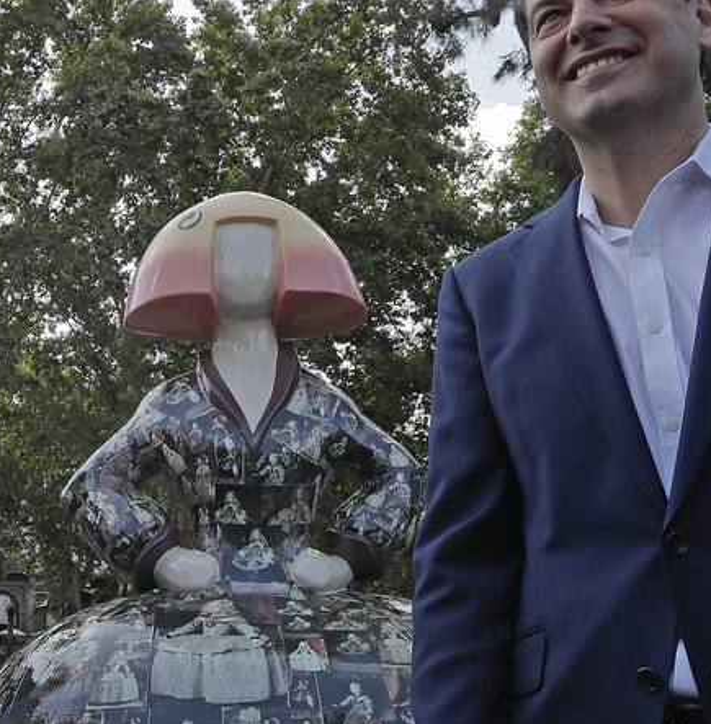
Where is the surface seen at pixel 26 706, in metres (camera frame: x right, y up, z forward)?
(-0.58, -0.61, 1.95)

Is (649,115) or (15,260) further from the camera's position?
(15,260)

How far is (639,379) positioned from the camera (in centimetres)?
136

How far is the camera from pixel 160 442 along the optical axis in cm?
250

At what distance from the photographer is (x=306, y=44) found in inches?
575

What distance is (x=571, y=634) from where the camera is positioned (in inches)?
49.6

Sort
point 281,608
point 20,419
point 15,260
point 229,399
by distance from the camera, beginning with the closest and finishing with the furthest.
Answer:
point 281,608 → point 229,399 → point 15,260 → point 20,419

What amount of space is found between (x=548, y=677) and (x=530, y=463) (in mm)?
252

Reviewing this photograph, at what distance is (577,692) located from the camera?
49.0 inches

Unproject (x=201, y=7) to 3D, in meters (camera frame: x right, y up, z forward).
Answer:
(-2.08, 4.77, 15.35)

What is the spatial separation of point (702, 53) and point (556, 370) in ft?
1.71

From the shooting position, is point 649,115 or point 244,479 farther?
point 244,479

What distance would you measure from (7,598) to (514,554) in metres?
22.2

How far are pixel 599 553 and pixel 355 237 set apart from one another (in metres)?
13.0

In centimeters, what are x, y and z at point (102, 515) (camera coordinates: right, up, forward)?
(-54, -33, 239)

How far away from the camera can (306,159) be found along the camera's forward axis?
565 inches

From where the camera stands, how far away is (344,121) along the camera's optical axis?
14353 millimetres

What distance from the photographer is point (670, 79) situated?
1.46 m

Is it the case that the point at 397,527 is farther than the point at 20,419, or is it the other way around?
the point at 20,419

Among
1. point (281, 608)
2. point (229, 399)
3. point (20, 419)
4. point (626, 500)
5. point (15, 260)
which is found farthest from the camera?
point (20, 419)

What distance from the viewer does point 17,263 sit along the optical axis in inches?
528

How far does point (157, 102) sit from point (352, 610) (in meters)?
12.1

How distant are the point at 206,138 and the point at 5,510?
1420 cm
